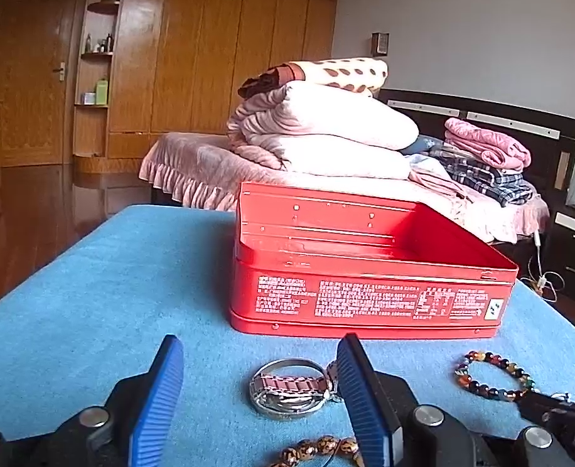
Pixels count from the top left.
(1) Which object, the point at (555, 150) or the point at (456, 51), has more distance to the camera?
Solution: point at (456, 51)
(2) distance the point at (493, 51) and the point at (44, 77)
Answer in meters. Leave out the unit.
Solution: 3.90
(3) Camera-to-point at (88, 161) range, in meters? Leave out the unit.
Solution: 3.06
(4) In this picture, how far from the camera is the point at (44, 77), in meters? Leave out the unit.
Solution: 2.94
(5) Estimate the camera's range to the point at (464, 403). Answer in meters. Leave out the unit.
Solution: 0.22
(6) I want to know how far the point at (493, 51) is from the camera. Answer in meters. Leave out the unit.
Solution: 2.38
(7) In this photo, does the point at (128, 53) lie less than 4.4 m from the point the shot was taken from? Yes or no?
Solution: Yes.
(8) What's the 3D distance the point at (88, 161) to the point at (128, 53), in meters? Leave out the unit.
Solution: 1.03
